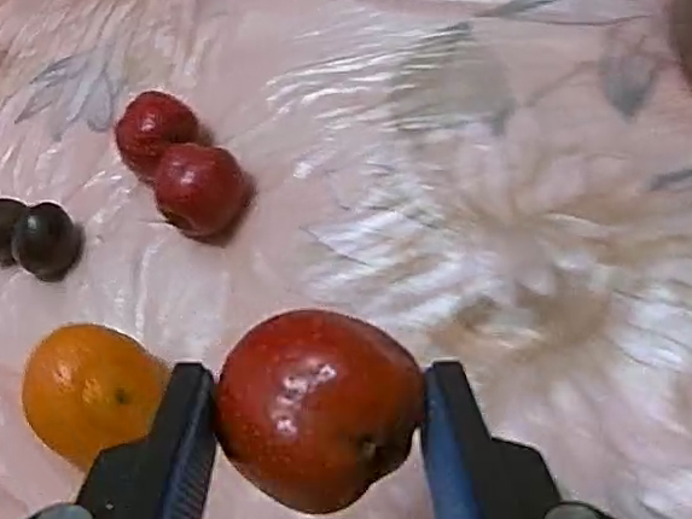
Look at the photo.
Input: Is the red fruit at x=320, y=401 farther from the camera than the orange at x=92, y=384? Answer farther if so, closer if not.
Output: closer
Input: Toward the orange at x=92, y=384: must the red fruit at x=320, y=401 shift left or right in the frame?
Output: left
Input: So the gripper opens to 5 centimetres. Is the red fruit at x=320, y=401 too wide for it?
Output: nope
